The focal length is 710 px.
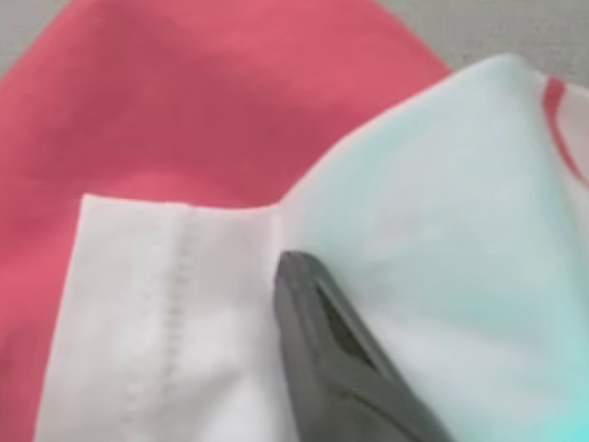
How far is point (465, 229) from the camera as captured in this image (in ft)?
0.336

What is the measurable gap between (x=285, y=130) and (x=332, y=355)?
4.4 centimetres

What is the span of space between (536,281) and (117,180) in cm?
6.8

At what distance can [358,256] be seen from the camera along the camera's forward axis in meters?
0.105

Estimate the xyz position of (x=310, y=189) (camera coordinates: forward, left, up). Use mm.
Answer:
(110, -2, 5)

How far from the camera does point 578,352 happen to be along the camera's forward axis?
9.7 centimetres

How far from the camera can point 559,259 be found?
0.101 m

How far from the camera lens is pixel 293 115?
120 mm

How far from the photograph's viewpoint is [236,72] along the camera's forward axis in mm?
122

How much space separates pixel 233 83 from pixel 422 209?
0.130ft

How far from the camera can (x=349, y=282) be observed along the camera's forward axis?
10.5 centimetres

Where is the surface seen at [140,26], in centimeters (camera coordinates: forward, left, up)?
(12.5, 2.7, 3.5)

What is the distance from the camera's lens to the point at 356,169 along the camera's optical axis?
107 mm

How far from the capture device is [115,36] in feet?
0.410

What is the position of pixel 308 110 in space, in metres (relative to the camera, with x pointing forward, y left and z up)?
(0.119, -0.002, 0.018)
